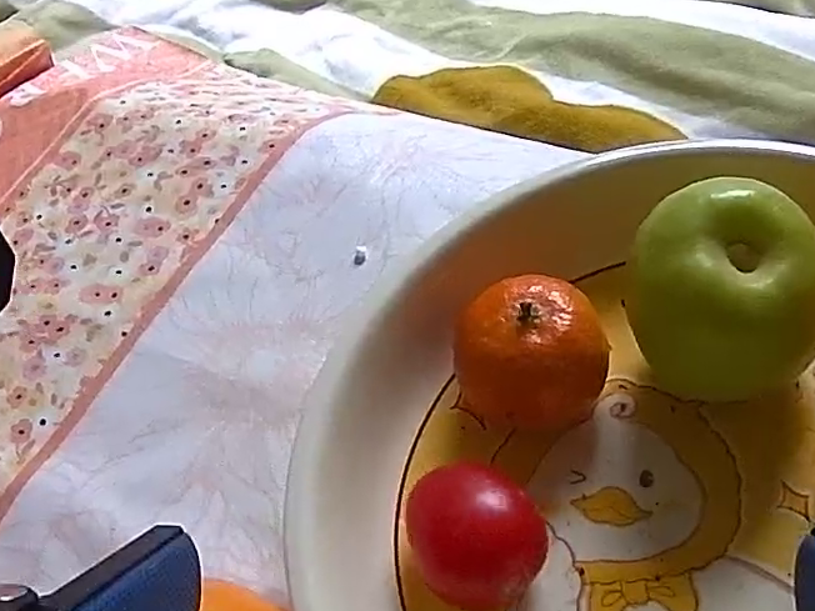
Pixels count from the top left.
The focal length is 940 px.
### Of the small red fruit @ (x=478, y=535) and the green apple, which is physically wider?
green apple

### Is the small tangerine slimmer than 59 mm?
Yes

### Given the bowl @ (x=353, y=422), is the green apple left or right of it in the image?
right

